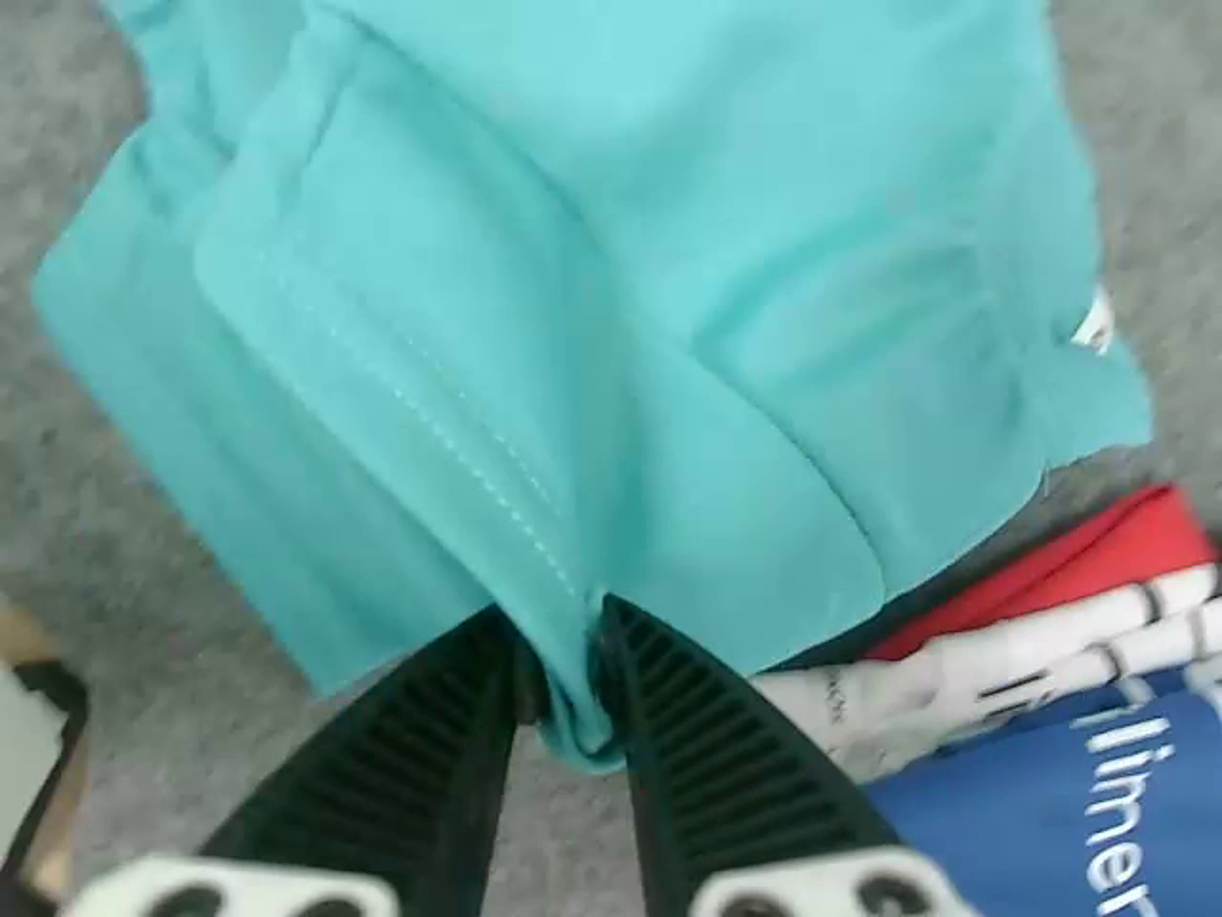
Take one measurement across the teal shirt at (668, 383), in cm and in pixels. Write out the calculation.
Real size ≈ 23.5 cm
Edge pixels: (86, 383), (1140, 383)
Size in the image = 1140 − 86 = 1054 px
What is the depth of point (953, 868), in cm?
19.9
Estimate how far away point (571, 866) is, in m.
0.26
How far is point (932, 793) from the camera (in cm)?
19.5
